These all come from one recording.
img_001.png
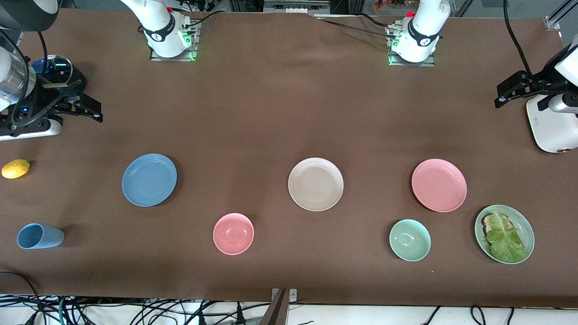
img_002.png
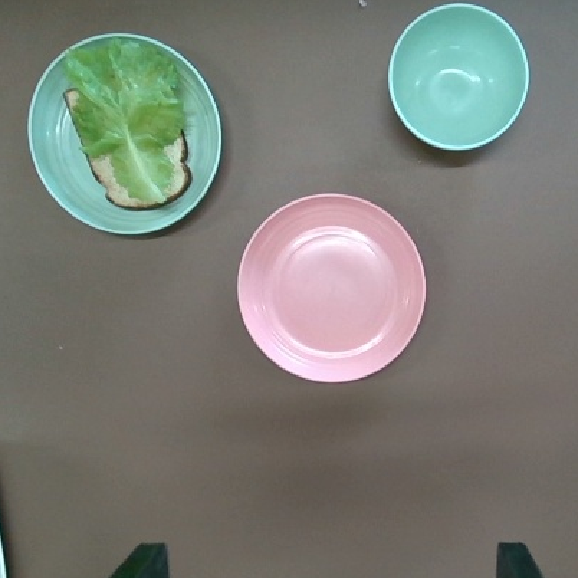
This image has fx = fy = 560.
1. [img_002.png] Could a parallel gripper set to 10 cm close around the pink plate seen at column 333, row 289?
nope
